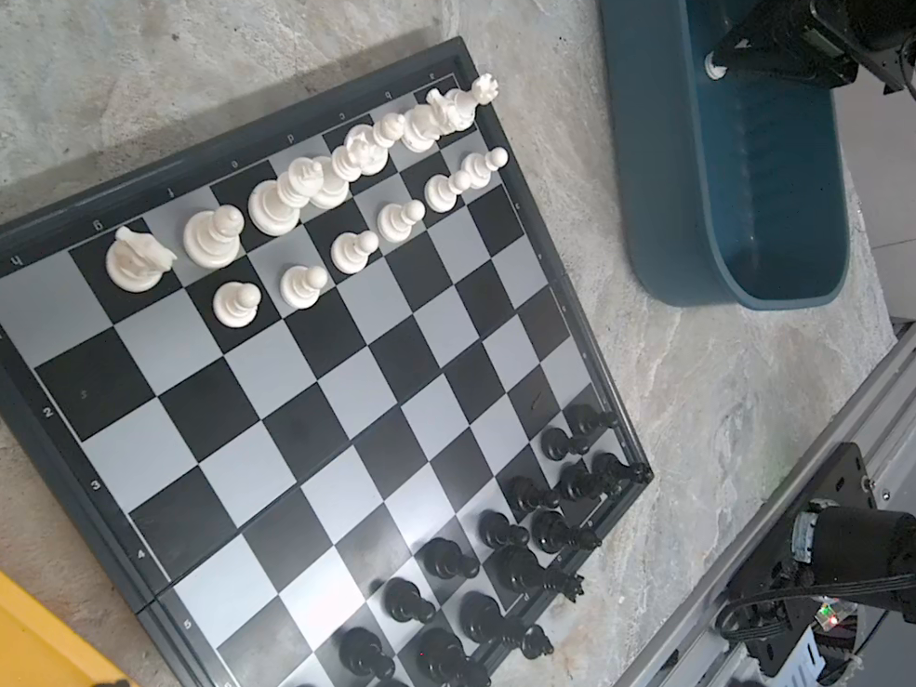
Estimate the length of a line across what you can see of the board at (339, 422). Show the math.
Physical size ≈ 24.3 cm
Endpoints: (109, 573), (565, 276)
Size in pixels = √((565 - 109)² + (573 - 276)²) = 544 px
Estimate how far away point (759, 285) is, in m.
0.456
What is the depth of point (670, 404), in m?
0.411
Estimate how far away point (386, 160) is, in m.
0.276
